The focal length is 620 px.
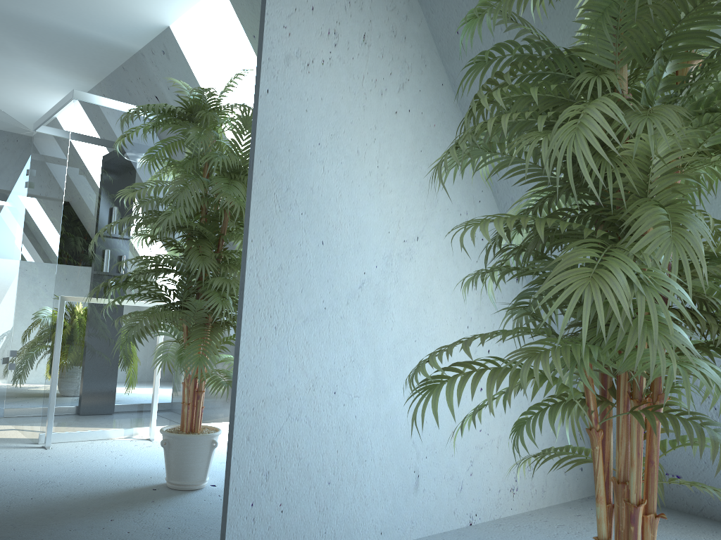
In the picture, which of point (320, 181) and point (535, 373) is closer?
point (535, 373)

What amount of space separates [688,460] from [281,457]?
75.2 inches

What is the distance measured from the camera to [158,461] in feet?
5.82

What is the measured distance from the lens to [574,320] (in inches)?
60.9

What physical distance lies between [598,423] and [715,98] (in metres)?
0.71

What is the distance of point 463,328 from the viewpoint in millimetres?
2599

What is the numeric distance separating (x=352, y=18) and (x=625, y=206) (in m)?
1.44

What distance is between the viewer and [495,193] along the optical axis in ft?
8.95

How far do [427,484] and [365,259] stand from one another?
0.93 meters

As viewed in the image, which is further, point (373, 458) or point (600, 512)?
point (373, 458)

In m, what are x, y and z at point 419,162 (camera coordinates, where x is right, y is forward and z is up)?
(0.23, 2.46, 0.43)

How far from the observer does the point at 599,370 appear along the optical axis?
4.52 ft

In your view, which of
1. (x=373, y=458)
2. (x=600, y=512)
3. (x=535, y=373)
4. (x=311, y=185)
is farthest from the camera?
(x=373, y=458)

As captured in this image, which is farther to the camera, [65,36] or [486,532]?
[486,532]

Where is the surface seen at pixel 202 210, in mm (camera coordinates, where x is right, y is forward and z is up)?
(-476, 1879, 179)

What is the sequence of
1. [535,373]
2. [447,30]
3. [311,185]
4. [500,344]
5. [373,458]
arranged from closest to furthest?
[535,373] < [311,185] < [373,458] < [447,30] < [500,344]

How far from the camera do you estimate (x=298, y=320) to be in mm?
2071

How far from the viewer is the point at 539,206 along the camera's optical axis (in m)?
1.49

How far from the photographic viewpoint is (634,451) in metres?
1.30

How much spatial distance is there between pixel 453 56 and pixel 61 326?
5.78 ft

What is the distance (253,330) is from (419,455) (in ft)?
2.93

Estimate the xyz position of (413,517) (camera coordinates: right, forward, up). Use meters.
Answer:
(0.20, 2.39, -0.95)

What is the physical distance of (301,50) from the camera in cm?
211
